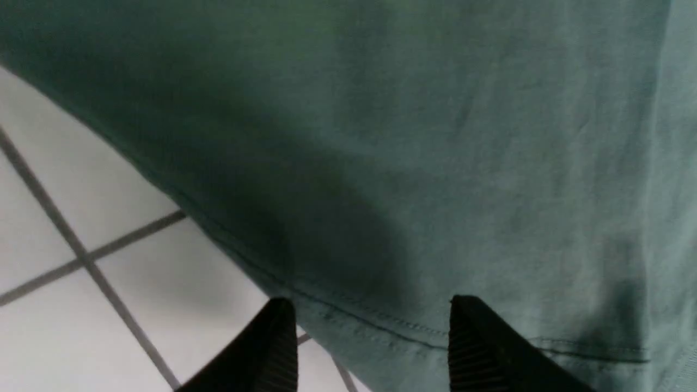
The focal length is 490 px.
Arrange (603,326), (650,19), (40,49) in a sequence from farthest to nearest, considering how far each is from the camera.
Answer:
(603,326) → (650,19) → (40,49)

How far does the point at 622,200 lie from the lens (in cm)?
18.0

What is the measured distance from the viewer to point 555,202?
16.7 cm

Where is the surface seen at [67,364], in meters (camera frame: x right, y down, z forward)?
(-0.076, 0.042, 0.129)

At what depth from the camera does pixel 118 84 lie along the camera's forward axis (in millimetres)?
113

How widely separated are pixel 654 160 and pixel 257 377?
16.5 centimetres

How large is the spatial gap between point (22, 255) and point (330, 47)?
0.090m

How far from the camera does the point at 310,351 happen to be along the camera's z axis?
154 millimetres

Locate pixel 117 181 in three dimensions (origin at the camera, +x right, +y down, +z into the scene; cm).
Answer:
(-5.9, -0.6, 12.0)

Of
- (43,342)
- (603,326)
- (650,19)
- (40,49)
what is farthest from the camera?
(603,326)

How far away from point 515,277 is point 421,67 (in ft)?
0.266

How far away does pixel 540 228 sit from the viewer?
0.169m

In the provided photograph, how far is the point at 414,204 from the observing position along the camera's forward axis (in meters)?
0.147

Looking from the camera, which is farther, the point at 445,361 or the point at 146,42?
the point at 445,361

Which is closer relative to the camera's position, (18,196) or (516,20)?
(18,196)

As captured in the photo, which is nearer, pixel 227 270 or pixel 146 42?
pixel 146 42

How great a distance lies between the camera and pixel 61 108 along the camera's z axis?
0.112 m

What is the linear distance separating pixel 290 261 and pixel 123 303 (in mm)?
44

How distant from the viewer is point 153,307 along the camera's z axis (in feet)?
0.434

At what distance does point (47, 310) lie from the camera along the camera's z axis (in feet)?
0.405

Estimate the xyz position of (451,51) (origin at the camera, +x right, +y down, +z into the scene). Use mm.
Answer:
(25, -42, 137)

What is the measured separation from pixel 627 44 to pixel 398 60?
82 mm
